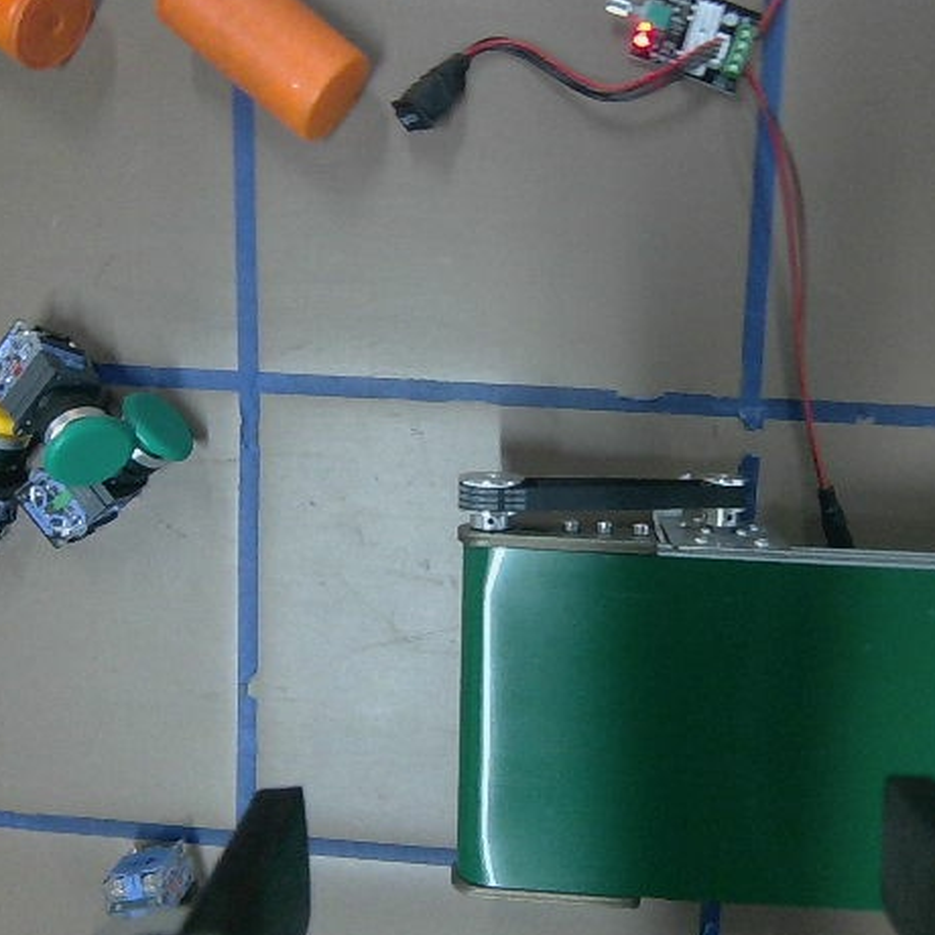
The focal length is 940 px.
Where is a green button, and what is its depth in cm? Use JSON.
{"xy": [163, 431], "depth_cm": 43.5}
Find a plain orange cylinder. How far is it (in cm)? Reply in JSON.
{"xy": [248, 25], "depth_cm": 39.1}
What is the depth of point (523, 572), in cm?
38.5
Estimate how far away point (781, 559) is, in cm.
37.8
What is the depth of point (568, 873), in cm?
40.1
